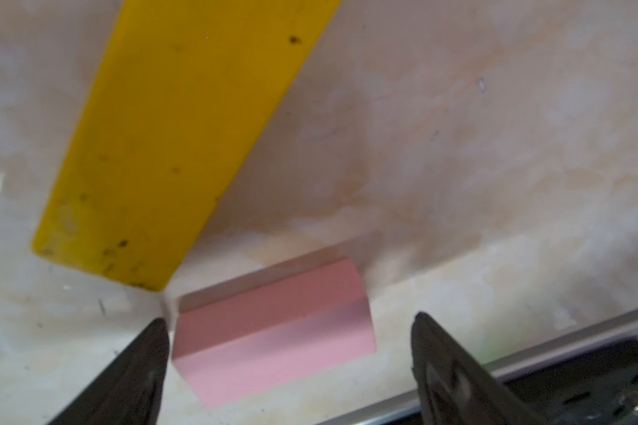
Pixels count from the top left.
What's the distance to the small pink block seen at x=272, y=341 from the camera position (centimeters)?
9.2 centimeters from the camera.
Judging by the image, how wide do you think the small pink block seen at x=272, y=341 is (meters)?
Around 0.031 meters, I'd say.
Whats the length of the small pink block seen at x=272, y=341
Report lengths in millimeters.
My estimate is 61 millimeters.
